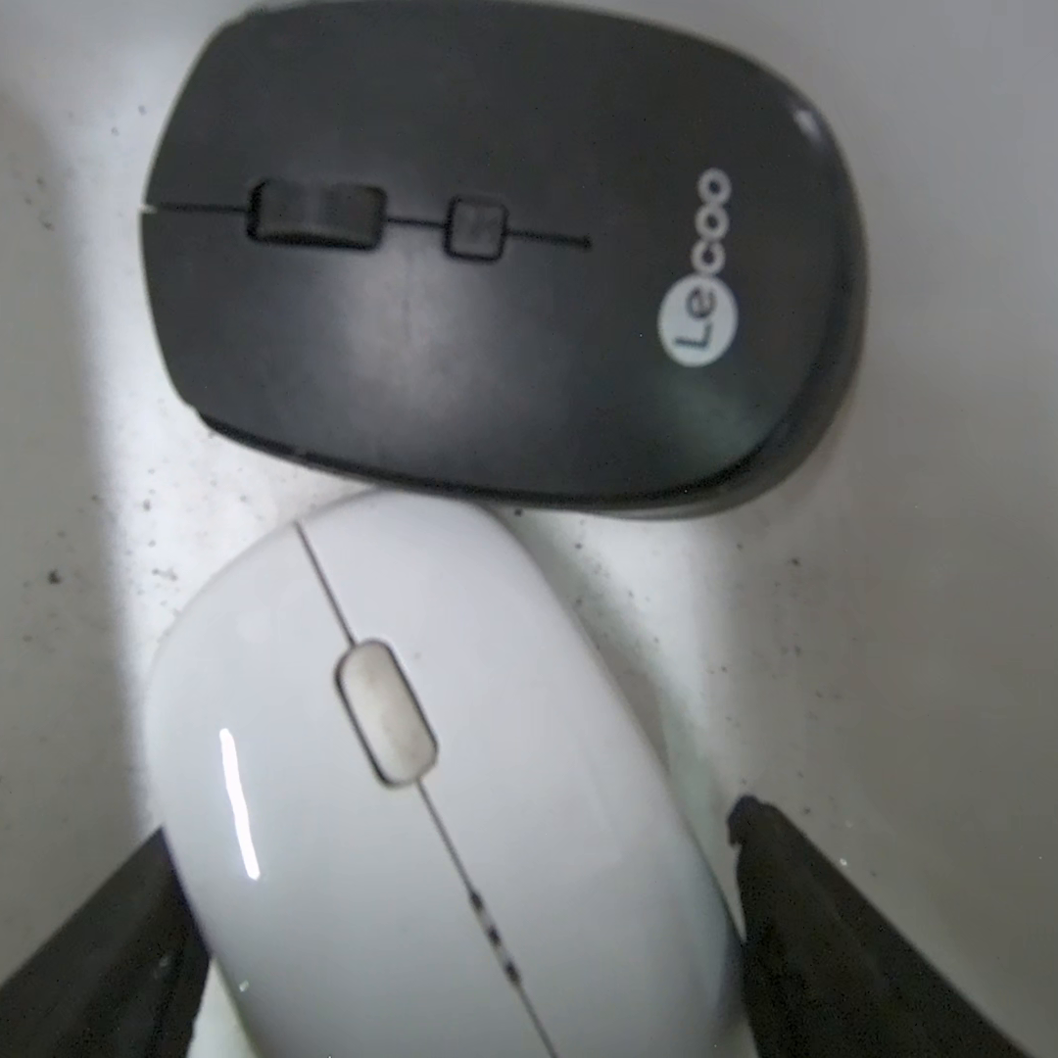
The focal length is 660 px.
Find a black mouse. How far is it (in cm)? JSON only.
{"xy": [505, 226], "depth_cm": 7.6}
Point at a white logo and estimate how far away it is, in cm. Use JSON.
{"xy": [696, 309], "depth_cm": 7.8}
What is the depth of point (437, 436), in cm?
8.1
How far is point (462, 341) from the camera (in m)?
0.078
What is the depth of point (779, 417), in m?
0.082
